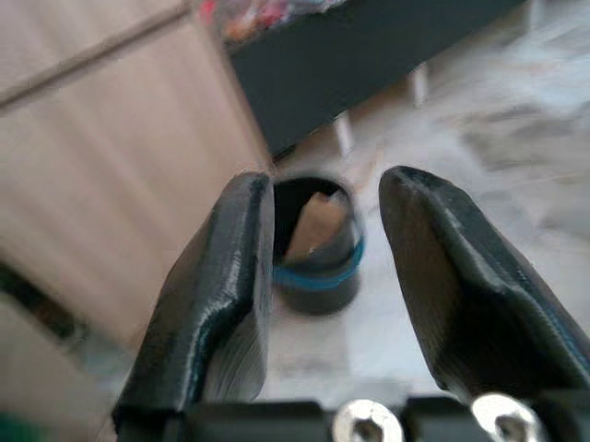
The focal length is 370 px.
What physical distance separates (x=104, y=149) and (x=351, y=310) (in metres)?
0.678

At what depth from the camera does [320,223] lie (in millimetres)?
898

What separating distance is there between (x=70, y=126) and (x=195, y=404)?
79.1 cm

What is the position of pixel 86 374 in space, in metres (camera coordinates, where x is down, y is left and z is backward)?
(0.351, 0.454, -0.809)

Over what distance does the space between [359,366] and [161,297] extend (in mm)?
858

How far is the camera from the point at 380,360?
838mm

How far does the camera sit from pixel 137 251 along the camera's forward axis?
0.891 meters

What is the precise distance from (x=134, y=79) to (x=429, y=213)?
785mm

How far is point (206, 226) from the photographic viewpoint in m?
0.071

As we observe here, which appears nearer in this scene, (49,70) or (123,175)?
(49,70)

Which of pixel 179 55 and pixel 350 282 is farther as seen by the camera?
pixel 350 282

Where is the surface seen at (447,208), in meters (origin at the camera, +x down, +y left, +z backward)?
(-0.001, -0.029, -0.070)

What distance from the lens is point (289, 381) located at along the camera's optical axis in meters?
0.865

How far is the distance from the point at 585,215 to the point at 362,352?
65.7 cm

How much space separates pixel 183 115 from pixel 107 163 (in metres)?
0.188

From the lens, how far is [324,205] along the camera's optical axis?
893 mm

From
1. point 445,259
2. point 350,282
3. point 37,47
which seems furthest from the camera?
point 350,282

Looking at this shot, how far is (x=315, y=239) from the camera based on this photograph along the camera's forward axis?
0.909 m

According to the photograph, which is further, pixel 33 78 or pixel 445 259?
pixel 33 78

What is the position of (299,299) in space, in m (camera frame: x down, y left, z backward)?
(0.207, -0.011, -0.899)

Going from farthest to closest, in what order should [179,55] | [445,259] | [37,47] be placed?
[179,55], [37,47], [445,259]

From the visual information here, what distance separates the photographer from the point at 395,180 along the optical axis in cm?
8.9

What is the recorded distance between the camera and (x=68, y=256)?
82.1cm
